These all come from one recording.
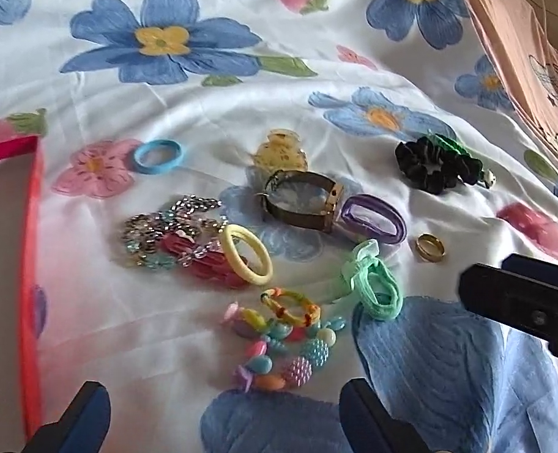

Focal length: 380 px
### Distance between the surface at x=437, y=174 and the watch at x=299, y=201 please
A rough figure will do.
About 0.14 metres, straight-line.

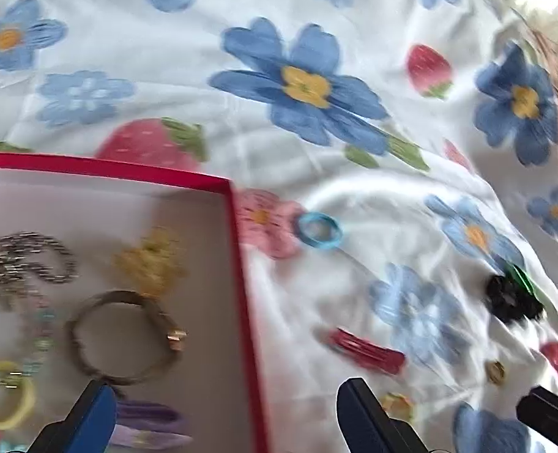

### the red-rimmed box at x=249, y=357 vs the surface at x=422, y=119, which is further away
The surface at x=422, y=119 is more distant.

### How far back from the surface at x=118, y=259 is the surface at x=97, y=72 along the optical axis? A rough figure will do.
0.18 metres more distance.

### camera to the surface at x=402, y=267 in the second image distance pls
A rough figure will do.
It's 0.35 metres away.

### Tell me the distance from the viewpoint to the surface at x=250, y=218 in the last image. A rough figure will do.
0.33 metres.

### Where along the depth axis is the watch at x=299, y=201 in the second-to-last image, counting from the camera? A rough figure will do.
I'd say 0.28 metres.

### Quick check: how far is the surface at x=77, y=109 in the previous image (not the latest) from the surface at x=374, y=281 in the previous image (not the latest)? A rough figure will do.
Just about 0.33 metres.

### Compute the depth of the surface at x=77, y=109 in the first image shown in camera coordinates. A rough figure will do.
About 0.34 metres from the camera.

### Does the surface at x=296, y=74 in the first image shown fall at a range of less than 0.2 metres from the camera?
No

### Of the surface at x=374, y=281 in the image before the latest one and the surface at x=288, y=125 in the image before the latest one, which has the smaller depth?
I'd say the surface at x=374, y=281 in the image before the latest one.

